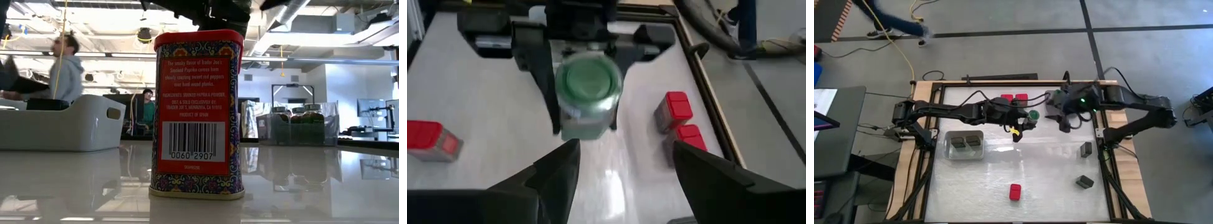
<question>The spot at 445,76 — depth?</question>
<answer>0.487 m.</answer>
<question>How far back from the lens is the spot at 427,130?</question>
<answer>0.330 m.</answer>
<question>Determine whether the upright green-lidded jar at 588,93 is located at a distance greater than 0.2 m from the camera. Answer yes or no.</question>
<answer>No.</answer>
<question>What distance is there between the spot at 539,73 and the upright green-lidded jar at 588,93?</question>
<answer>0.062 m.</answer>
